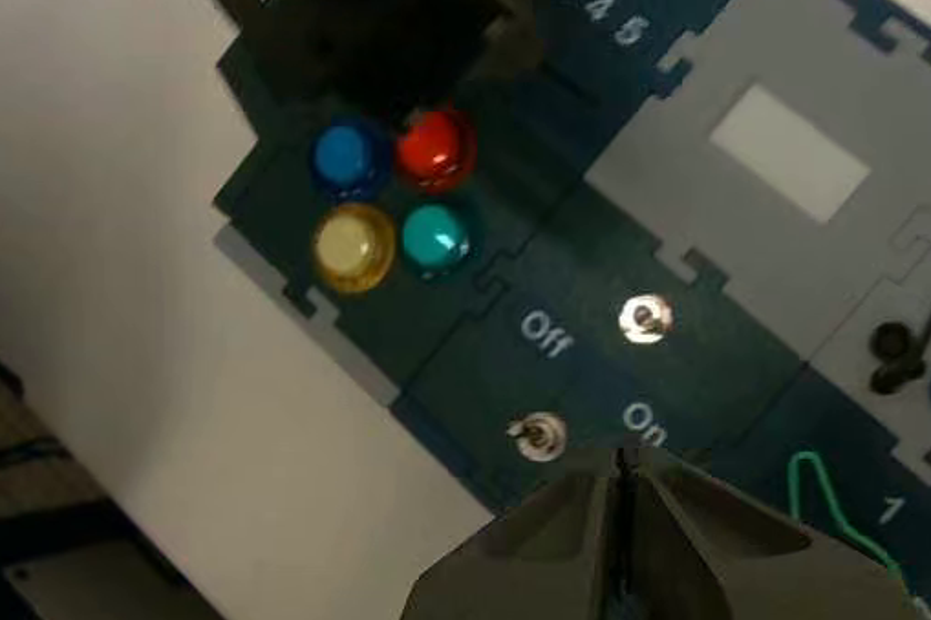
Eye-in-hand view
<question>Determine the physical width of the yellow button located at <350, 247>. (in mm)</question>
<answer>It's about 29 millimeters across.</answer>
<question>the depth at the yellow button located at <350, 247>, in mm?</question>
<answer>280 millimeters or so.</answer>
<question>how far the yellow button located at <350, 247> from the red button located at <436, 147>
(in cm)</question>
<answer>4.8 centimeters or so.</answer>
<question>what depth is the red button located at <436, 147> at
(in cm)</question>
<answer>Close to 27.4 centimeters.</answer>
